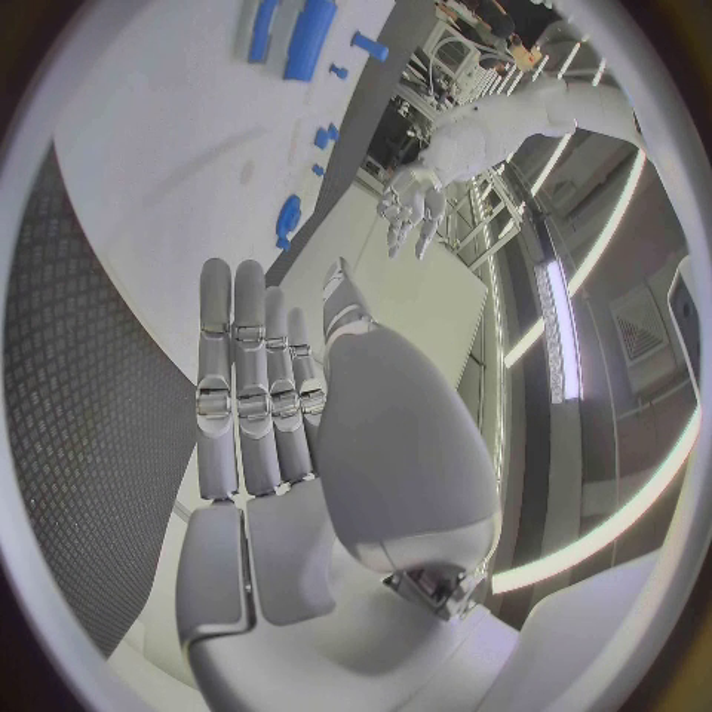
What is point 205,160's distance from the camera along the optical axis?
3.71 inches

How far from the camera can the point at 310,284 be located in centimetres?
106.0

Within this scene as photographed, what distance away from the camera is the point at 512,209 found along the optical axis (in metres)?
0.90

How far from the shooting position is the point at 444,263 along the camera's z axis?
117.7cm
